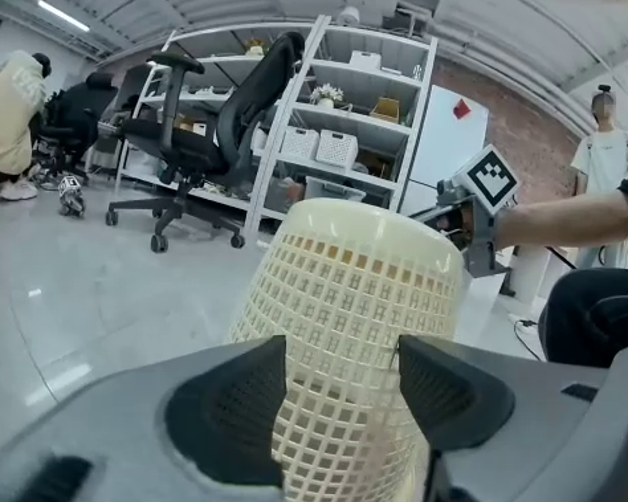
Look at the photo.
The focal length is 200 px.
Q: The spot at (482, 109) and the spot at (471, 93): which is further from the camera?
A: the spot at (471, 93)
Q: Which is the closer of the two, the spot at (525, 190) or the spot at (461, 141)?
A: the spot at (461, 141)
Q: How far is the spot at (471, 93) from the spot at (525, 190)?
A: 1.35 metres
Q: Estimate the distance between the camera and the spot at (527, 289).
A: 1.34 metres
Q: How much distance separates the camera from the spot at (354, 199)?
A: 1.33 metres
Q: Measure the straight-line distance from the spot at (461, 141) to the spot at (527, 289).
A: 1.66 metres
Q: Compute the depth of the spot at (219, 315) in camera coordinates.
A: 0.46 metres
